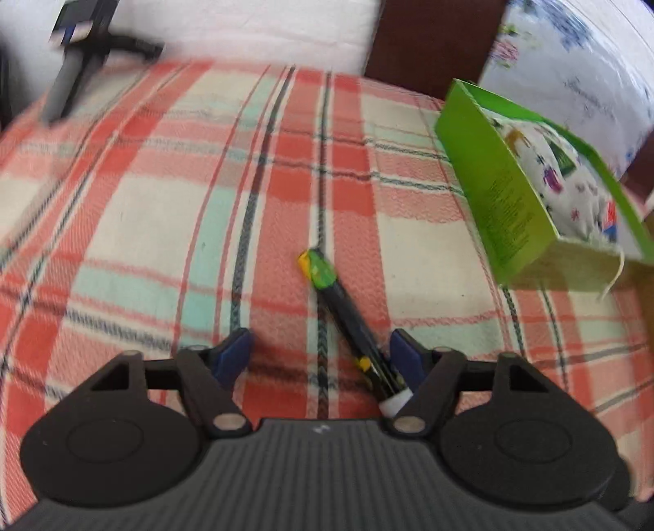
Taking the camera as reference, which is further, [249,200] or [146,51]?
[146,51]

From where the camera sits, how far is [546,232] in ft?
0.493

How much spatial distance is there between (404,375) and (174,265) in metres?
0.138

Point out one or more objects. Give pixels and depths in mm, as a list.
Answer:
- black marker pen (348, 315): 158 mm
- green open box (502, 192): 194 mm
- plaid blanket (134, 229): 174 mm

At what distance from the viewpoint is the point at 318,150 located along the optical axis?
0.805ft

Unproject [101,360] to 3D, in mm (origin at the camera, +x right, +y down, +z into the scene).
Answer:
(-116, 52, 127)

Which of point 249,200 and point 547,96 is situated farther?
point 547,96

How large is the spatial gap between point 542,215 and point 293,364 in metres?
0.174

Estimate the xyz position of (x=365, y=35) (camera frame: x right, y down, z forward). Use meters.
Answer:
(0.064, -0.314, 0.331)

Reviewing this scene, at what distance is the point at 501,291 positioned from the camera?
0.643ft

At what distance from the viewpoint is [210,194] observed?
199 millimetres

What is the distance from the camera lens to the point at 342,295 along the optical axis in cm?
16.4

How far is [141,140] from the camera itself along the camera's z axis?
218mm

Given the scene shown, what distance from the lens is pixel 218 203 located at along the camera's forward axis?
197mm

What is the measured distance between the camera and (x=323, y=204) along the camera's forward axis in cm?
21.2

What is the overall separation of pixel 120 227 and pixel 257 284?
10.4 centimetres

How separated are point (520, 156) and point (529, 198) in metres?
0.052
